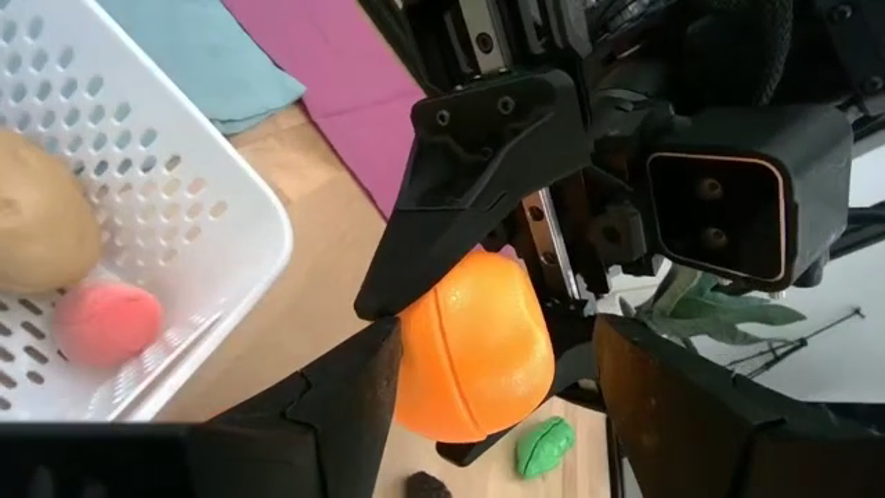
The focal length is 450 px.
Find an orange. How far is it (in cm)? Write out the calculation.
Pixel: (477, 352)
Endpoints: (472, 440), (481, 252)
Size in the image = √((481 - 472)² + (440 - 252)²) = 188 px
Physical size ≈ 5.0 cm
Distance from the camera = focal length × physical size / size in the image = 450 × 5.0 / 188 = 12.0 cm
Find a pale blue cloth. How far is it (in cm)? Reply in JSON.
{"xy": [188, 33], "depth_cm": 29.3}
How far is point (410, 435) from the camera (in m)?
0.29
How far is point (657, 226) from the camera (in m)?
0.16
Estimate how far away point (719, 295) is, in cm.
52.2
